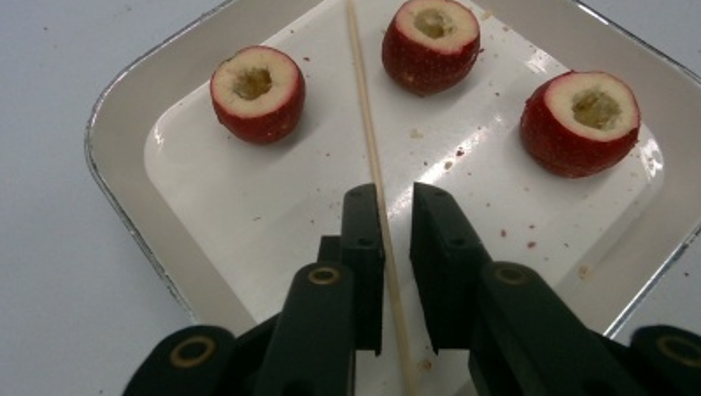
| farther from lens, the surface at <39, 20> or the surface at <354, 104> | the surface at <39, 20> |
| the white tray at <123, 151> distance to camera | 12.3 cm |
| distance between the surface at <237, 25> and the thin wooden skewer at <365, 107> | 5.5 cm |
